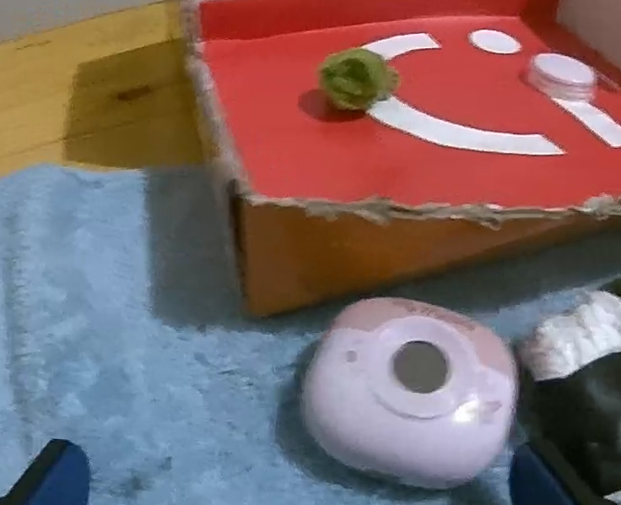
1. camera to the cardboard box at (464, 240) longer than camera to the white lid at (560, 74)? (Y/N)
N
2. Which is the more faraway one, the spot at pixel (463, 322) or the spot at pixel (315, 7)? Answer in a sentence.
The spot at pixel (315, 7) is more distant.
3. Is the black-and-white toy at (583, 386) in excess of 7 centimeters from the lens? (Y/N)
Y
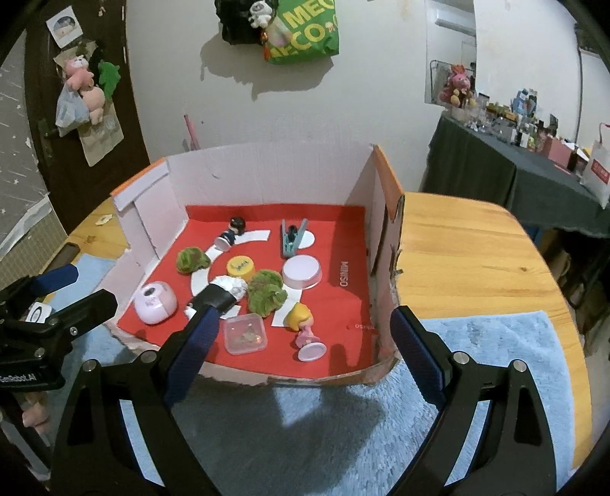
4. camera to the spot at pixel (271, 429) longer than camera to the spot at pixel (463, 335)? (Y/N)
N
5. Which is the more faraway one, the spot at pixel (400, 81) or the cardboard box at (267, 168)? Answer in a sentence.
The spot at pixel (400, 81) is more distant.
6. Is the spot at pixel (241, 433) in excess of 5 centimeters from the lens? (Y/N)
Y
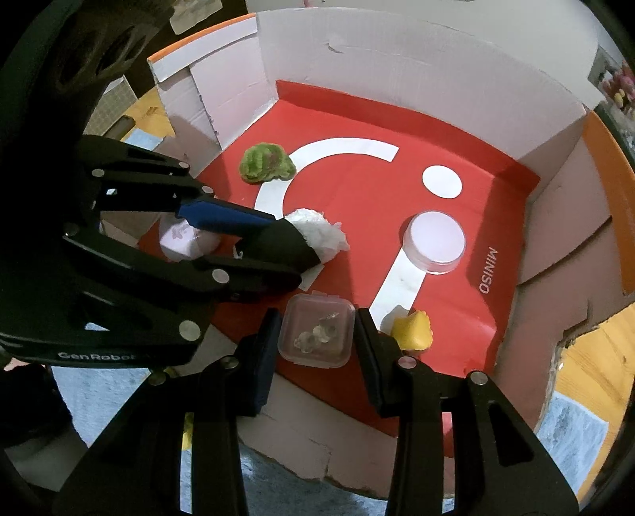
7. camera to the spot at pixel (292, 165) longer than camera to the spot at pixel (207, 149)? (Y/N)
N
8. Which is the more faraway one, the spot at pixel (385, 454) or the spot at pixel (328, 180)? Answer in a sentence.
The spot at pixel (328, 180) is more distant.
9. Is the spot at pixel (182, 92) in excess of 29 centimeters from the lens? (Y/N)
N
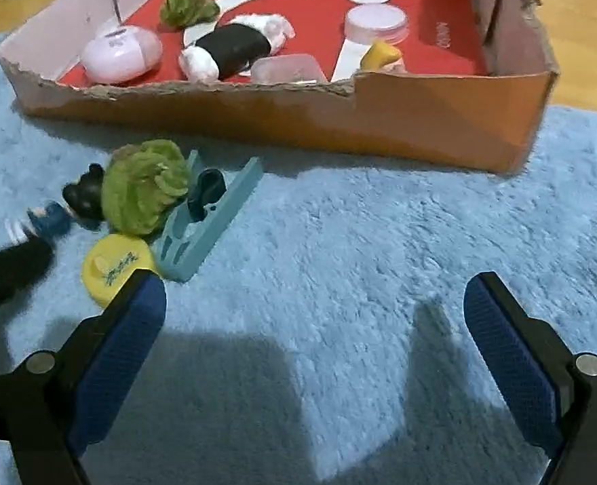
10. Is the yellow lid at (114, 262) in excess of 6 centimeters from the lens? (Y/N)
Y
